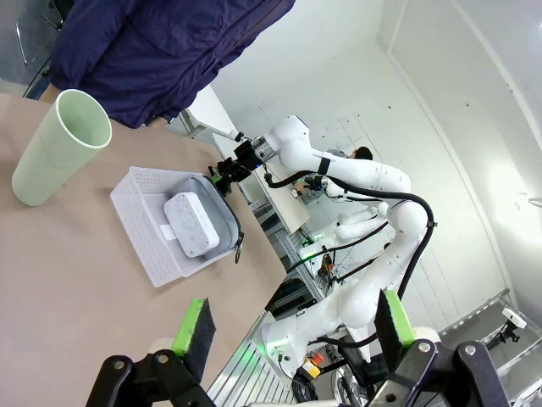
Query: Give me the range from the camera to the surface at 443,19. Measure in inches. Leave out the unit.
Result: 65
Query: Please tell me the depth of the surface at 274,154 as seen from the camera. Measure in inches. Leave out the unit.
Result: 37
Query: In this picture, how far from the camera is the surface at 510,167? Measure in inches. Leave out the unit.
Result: 74
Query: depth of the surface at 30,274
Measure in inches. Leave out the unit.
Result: 11
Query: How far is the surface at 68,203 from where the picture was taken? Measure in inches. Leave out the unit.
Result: 16
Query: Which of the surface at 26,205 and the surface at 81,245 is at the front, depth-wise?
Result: surface at 26,205
